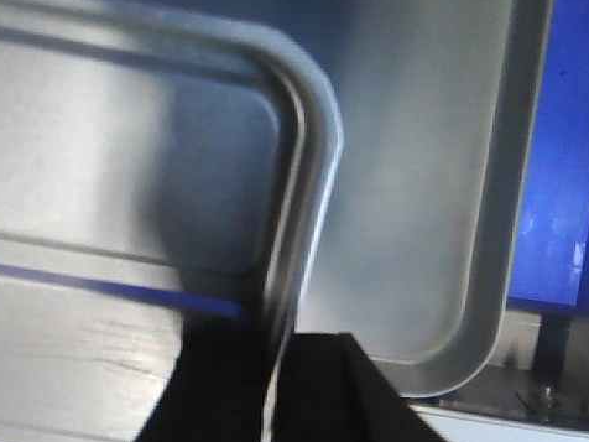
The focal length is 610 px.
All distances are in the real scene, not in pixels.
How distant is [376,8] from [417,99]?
38 mm

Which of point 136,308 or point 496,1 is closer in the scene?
point 136,308

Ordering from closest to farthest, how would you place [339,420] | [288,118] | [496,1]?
1. [339,420]
2. [288,118]
3. [496,1]

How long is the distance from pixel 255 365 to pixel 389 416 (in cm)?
2.8

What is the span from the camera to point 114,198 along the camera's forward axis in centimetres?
12.7

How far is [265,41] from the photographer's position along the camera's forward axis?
0.362ft

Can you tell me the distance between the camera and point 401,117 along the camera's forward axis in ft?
0.790

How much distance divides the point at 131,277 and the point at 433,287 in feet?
0.495

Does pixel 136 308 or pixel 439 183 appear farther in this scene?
pixel 439 183

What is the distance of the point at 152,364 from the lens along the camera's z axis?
0.437 ft

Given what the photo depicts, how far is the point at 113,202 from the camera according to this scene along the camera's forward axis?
127 millimetres

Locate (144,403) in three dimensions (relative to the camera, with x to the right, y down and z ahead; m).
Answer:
(-0.035, 0.042, 0.141)

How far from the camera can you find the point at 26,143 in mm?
126

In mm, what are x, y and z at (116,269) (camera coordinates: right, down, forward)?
(-38, 10, 129)

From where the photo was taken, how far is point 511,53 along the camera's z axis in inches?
9.46

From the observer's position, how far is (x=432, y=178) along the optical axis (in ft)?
0.803

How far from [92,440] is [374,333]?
0.128 metres

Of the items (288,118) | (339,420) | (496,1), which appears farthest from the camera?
(496,1)

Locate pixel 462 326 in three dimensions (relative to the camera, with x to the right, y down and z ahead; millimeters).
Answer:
(67, 42, 249)

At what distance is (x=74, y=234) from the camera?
13.0 centimetres

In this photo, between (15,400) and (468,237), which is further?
(468,237)

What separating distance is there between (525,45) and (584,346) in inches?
4.91

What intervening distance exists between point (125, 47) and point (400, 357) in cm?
17.5
